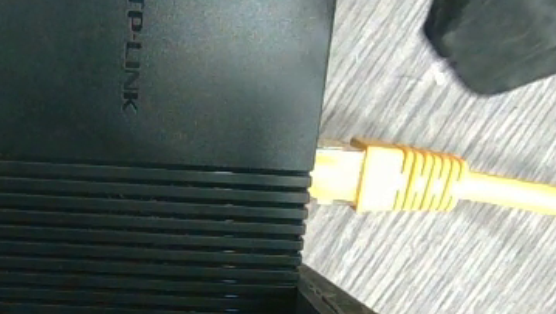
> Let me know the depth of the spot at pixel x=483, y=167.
~18.2 centimeters.
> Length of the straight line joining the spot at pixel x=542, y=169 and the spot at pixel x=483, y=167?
~1.7 centimeters.
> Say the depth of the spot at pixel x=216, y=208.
~12.0 centimeters.
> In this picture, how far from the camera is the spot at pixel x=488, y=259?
~19.0 centimeters.
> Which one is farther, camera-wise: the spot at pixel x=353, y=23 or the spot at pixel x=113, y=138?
The spot at pixel x=353, y=23.
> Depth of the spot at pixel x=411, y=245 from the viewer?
~18.0 centimeters.
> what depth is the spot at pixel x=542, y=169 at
~18.8 centimeters.
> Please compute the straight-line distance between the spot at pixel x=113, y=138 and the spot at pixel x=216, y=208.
~2.2 centimeters.
